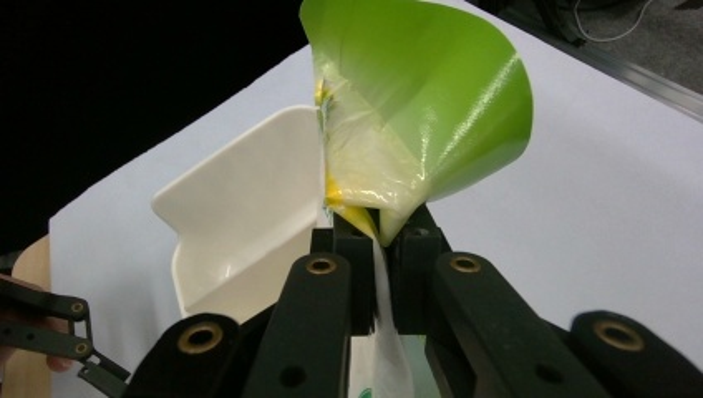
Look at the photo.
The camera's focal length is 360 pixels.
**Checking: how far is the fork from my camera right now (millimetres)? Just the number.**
Not visible.

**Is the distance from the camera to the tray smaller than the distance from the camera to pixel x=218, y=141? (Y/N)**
Y.

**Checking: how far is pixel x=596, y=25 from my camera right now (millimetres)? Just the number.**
1184

